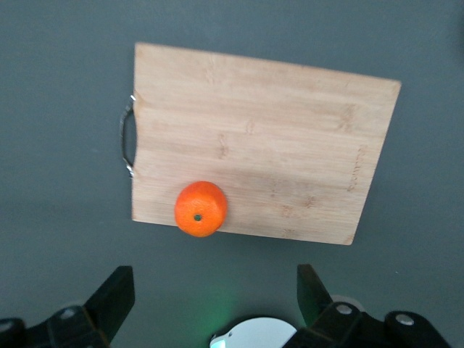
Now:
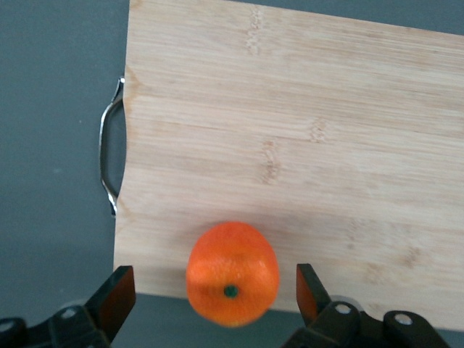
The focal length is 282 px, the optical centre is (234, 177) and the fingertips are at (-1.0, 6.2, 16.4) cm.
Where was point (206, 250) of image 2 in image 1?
[184, 196]
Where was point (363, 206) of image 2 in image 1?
[279, 172]
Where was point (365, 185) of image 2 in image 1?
[279, 160]
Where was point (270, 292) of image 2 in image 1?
[218, 218]
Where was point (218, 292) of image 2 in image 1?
[190, 218]
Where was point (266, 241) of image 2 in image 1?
[221, 192]
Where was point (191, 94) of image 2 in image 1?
[174, 107]
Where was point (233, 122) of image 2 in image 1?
[200, 123]
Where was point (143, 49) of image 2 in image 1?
[144, 80]
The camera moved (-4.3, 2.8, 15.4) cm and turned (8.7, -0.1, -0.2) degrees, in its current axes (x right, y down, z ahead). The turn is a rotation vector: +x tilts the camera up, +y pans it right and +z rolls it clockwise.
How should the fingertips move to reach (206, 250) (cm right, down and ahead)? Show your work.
In image 1: (184, 196)
Lens distortion: small
Corrected for the turn = (184, 196) rotated by (-8.7, 0.1, 0.2) degrees = (183, 240)
Disparity in x = 183 − 206 = -23 px
Pixels from centre = 183 − 234 = -51 px
Depth = (focal length × move right − pixels from centre × move ahead) ÷ disparity = (282 × (-4.3) − (-51) × 15.4) ÷ (-23) = (-1212.6 − (-785.4)) ÷ (-23) = -427.2 ÷ (-23) = 18.6 cm
Right of the camera = (x − centre x) × depth ÷ focal length = (206 − 234) × 18.6 ÷ 282 = -1.8 cm
Down from the camera = (y − centre y) × depth ÷ focal length = (250 − 177) × 18.6 ÷ 282 = 4.8 cm
From the fingertips = (right, down, depth) − fingertips = (-1.8, 4.8, 18.6) − (-1.0, 6.2, 16.4) = (-0.8, -1.4, 2.2) cm
If I closed now, would that point be between the fingertips? no
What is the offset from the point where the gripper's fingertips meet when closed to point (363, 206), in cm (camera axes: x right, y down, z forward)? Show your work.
In image 1: (279, 172)
Lens distortion: small
Corrected for the turn = (279, 172) rotated by (-8.7, 0.1, 0.2) degrees = (280, 215)
Disparity in x = 280 − 363 = -83 px
Pixels from centre = 280 − 234 = 46 px
Depth = (focal length × move right − pixels from centre × move ahead) ÷ disparity = (282 × (-4.3) − 46 × 15.4) ÷ (-83) = (-1212.6 − 708.4) ÷ (-83) = -1921 ÷ (-83) = 23.1 cm
Right of the camera ≈ 10.7 cm
Down from the camera ≈ 2.5 cm
From the fingertips = (right, down, depth) − fingertips = (10.7, 2.5, 23.1) − (-1.0, 6.2, 16.4) = (11.7, -3.7, 6.7) cm
If I closed now, would that point be between the fingertips? no
